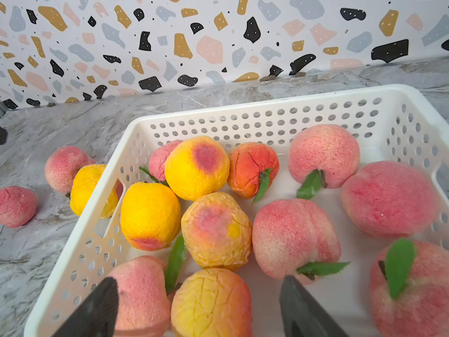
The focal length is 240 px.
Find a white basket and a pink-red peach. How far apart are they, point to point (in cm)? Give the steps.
White basket: at (400, 130), depth ≈ 25.9 cm
Pink-red peach: at (294, 238), depth ≈ 18.8 cm
Offset across the image ≈ 16.7 cm
Depth offset = 25.9 - 18.8 = 7.1 cm
Distance = √(offset across the image² + depth offset²) = √(16.7² + 7.1²) = 18.1 cm
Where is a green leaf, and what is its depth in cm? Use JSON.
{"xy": [400, 257], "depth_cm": 15.3}
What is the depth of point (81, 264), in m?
0.22
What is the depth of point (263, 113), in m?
0.30
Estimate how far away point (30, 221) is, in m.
0.38
